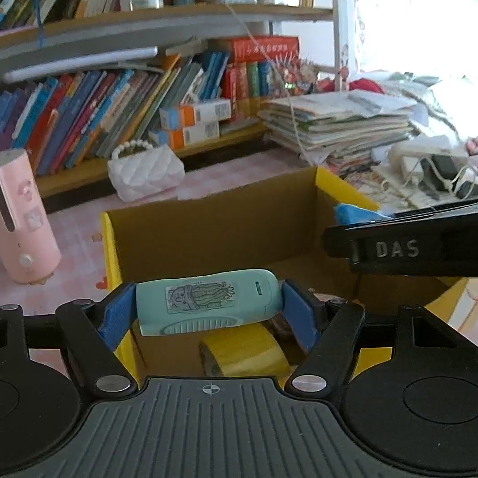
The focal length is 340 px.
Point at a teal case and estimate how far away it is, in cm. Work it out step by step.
Position in the image: (207, 301)
Edges: (136, 311), (281, 293)
Span in pixels = √((281 − 136)² + (311 − 293)²) = 146 px
Physical span ≈ 5.8 cm
Distance = focal length × physical span ÷ span in pixels = 340 × 5.8 ÷ 146 = 13.5 cm
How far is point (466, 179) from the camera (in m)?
0.495
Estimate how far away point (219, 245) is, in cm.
35.3
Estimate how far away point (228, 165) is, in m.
0.675
